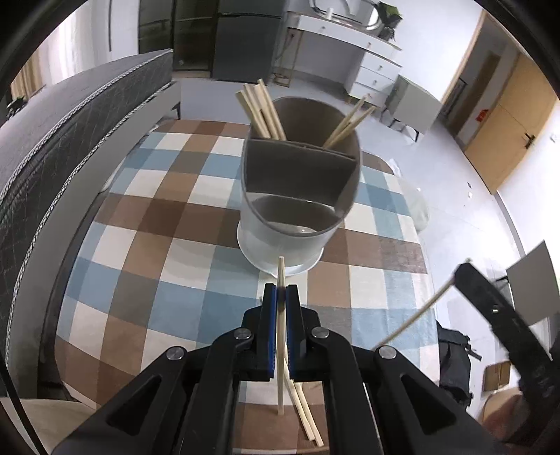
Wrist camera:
> How far does the camera sit from the spot at pixel 201,394 (cm)?
4.8 cm.
> Compare the depth of the spot at pixel 359,166 and the spot at pixel 295,189; which is closer to the camera?
The spot at pixel 359,166.
> Which is nearer to the camera, would you say: the spot at pixel 297,360 or the spot at pixel 379,71?
The spot at pixel 297,360.
> Which is closest to the camera between the spot at pixel 105,174 and the spot at pixel 357,216?
The spot at pixel 357,216.
